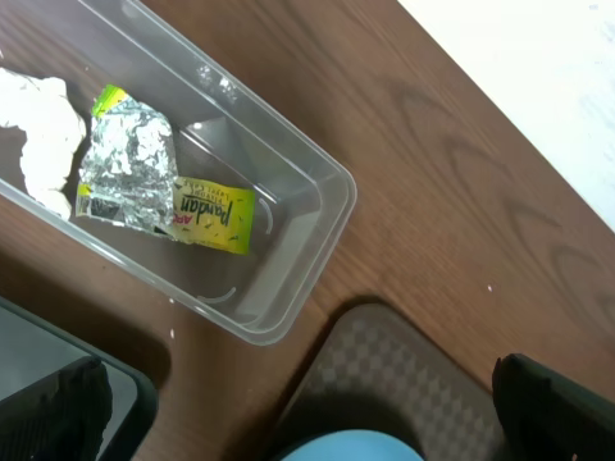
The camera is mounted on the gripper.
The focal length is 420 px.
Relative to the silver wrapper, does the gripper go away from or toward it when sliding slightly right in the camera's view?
away from
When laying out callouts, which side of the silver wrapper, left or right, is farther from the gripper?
left
